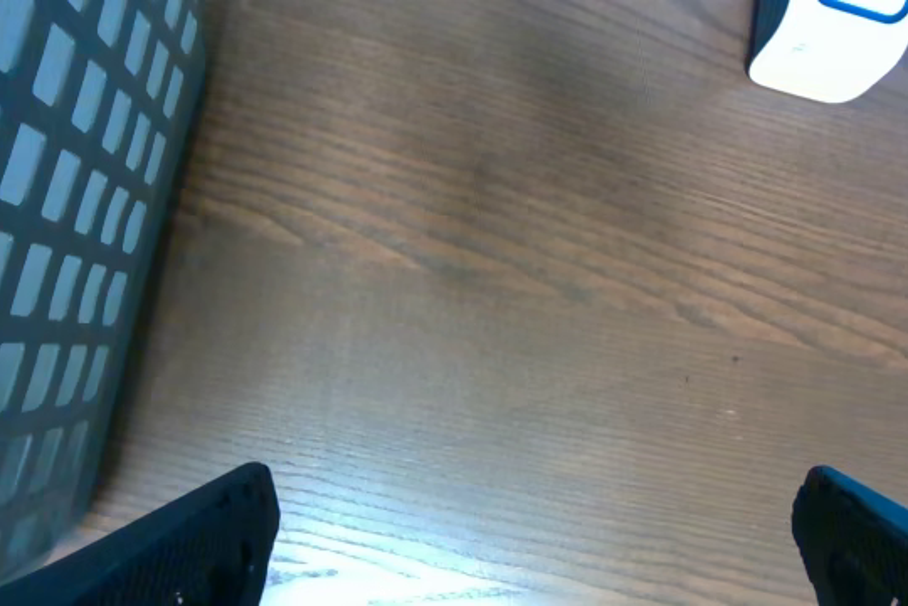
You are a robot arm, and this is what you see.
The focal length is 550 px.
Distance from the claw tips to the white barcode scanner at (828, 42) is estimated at 38.6 centimeters.
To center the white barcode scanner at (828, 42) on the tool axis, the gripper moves 19.5 centimeters right and 7.0 centimeters up.
